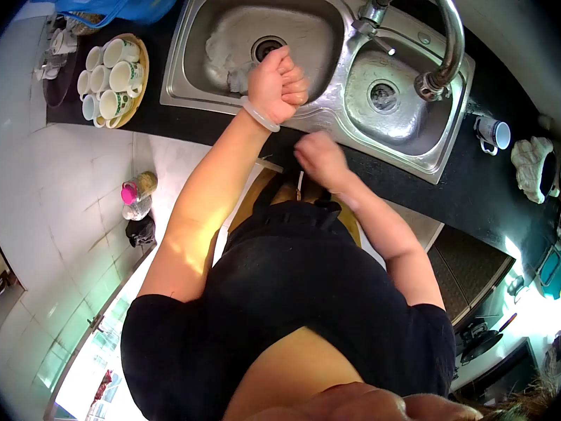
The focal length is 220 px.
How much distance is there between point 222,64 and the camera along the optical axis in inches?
19.64

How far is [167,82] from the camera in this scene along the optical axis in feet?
1.399

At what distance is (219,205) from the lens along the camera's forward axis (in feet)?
0.973

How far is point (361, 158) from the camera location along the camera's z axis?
1.521 feet

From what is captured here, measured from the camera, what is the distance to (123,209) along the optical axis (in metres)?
1.393

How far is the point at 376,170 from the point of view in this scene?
47.0cm

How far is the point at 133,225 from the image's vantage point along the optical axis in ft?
4.899

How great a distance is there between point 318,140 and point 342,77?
0.172 metres

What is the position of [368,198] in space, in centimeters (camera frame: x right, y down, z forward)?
(16.6, -2.4, 38.1)

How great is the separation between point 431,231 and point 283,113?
135.5 cm

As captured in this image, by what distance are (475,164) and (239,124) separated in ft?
1.976

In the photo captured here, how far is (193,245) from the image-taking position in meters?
0.253

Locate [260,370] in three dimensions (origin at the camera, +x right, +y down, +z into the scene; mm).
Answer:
(-16, 130, 138)

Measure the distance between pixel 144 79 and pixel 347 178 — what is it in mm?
557

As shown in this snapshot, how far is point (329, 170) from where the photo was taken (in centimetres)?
38.3

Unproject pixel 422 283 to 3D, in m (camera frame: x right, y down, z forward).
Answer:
(0.198, 0.100, 0.238)

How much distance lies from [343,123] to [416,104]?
295 millimetres

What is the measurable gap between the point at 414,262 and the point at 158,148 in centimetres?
165.0
